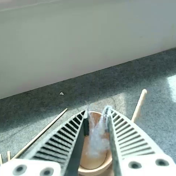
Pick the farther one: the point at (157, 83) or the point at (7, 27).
the point at (157, 83)
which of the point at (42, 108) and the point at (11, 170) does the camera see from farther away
the point at (42, 108)
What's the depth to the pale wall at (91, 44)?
~0.424 m
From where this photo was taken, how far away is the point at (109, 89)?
~0.469 m
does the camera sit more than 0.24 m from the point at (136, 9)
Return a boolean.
true
